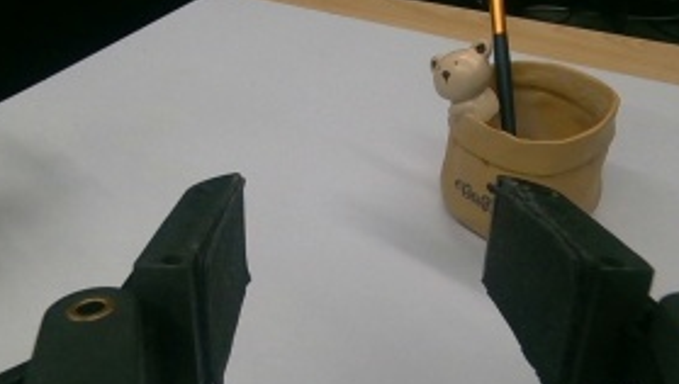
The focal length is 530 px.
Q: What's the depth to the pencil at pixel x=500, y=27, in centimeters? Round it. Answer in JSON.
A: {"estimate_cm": 28}
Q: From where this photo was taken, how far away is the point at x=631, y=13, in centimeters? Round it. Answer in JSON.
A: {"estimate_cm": 186}
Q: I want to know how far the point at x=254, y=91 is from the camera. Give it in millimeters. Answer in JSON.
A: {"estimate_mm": 469}
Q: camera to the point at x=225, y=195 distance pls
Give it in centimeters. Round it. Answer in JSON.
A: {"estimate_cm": 9}
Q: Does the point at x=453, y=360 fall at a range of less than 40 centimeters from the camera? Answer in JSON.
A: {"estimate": true}
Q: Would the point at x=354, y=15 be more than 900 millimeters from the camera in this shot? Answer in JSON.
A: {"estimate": false}
